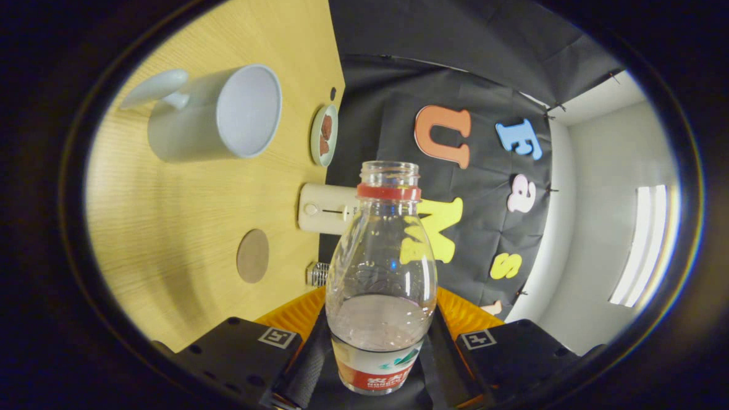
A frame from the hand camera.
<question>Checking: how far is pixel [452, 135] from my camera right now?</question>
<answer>80.9 cm.</answer>
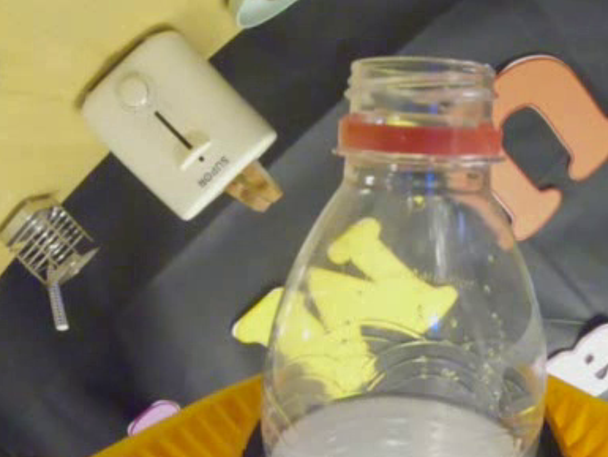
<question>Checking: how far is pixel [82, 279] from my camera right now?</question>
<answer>82.4 cm.</answer>
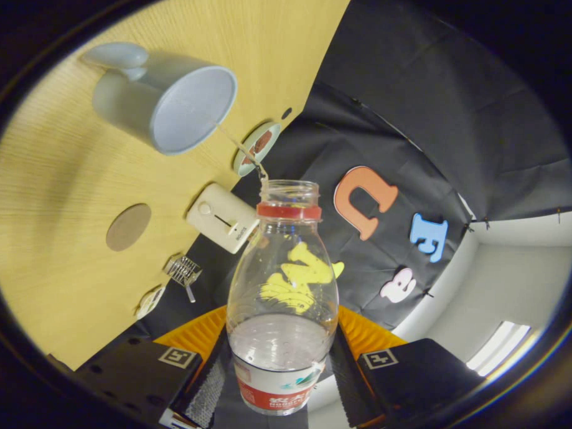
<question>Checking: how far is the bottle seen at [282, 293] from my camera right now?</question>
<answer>8.6 cm.</answer>
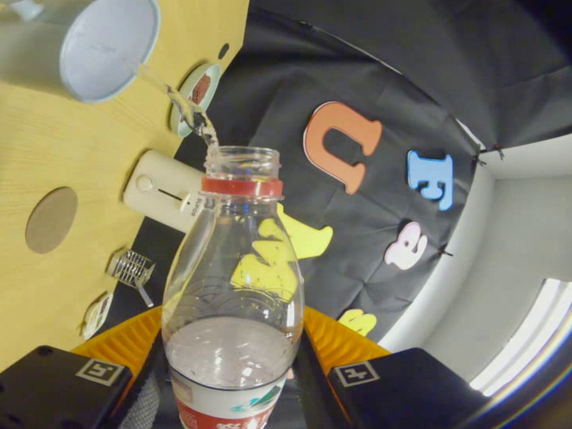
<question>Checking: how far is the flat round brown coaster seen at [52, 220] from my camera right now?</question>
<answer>19.6 cm.</answer>
